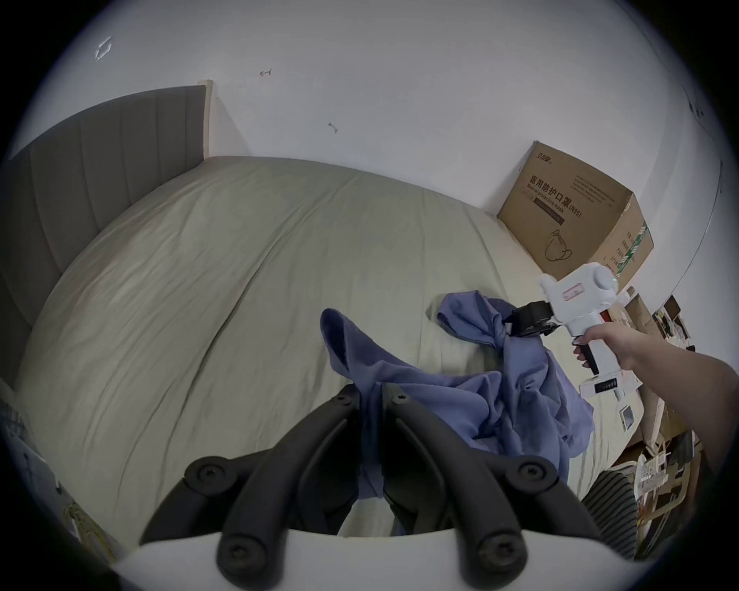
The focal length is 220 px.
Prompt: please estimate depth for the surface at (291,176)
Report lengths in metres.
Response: ~0.625 metres

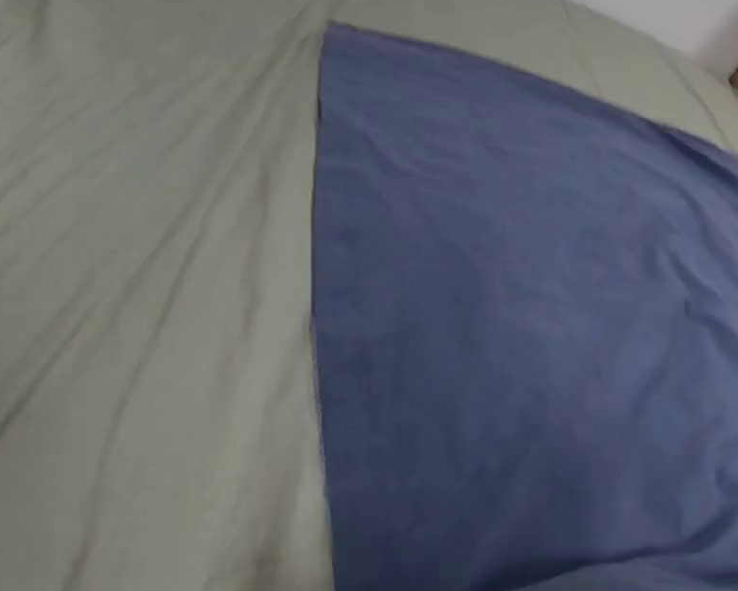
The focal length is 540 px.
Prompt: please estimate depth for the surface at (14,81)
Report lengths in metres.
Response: ~0.318 metres

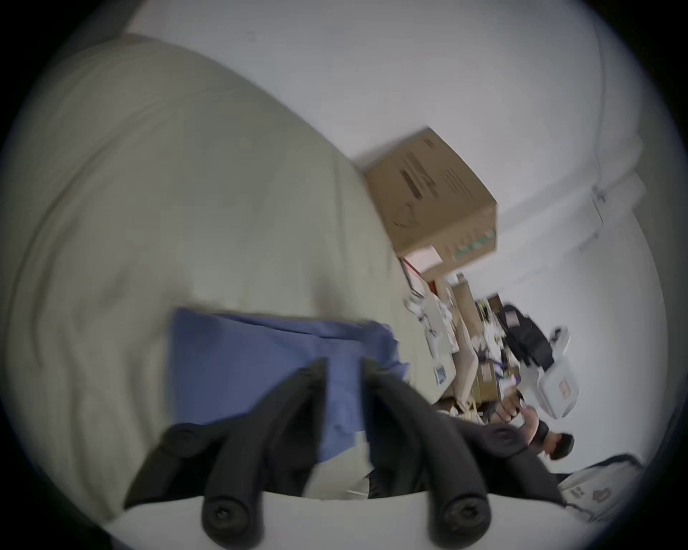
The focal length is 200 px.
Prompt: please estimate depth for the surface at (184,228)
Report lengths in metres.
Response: ~0.185 metres

